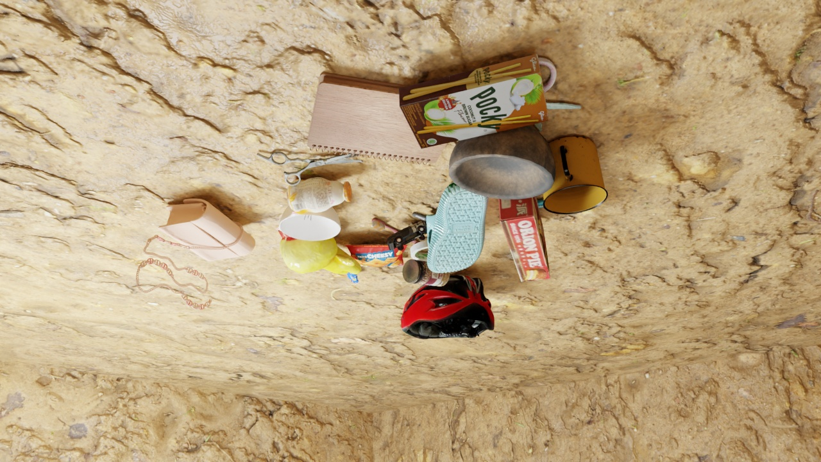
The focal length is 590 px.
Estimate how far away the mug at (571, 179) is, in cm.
94.8
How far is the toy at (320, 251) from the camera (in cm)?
124.3
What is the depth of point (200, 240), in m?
1.069
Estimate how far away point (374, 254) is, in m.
1.292
